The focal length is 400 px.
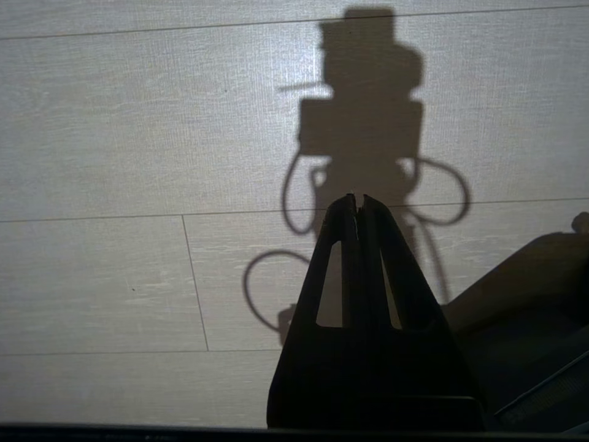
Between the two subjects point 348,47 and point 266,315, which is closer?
point 348,47

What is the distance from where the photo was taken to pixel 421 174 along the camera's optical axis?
0.431 metres

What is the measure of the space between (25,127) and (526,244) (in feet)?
1.902

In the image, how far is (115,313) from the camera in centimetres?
52.9

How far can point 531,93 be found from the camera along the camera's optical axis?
0.392m

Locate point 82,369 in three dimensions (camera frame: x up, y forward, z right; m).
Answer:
(-0.206, 0.569, -0.294)

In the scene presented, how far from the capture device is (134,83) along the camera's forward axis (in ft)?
1.392

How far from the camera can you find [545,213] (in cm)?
43.4

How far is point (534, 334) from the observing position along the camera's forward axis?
1.367ft

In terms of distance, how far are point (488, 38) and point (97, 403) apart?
2.236ft

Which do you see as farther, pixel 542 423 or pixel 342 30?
pixel 342 30

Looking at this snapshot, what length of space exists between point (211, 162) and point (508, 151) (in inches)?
12.69

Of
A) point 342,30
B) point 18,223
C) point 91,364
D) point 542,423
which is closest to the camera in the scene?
point 542,423

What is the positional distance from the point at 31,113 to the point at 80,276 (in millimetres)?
198

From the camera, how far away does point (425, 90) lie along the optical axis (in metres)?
0.401

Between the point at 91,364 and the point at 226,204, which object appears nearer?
the point at 226,204

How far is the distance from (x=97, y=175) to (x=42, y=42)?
0.461 ft

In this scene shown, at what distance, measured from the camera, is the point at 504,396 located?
0.314 metres

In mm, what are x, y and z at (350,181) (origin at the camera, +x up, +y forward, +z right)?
(44, 440, 62)

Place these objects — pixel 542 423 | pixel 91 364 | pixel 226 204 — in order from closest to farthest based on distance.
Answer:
pixel 542 423
pixel 226 204
pixel 91 364

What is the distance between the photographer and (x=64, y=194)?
18.75 inches

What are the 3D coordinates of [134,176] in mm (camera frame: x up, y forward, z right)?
(50, 460, -179)

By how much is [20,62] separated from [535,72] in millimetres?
526
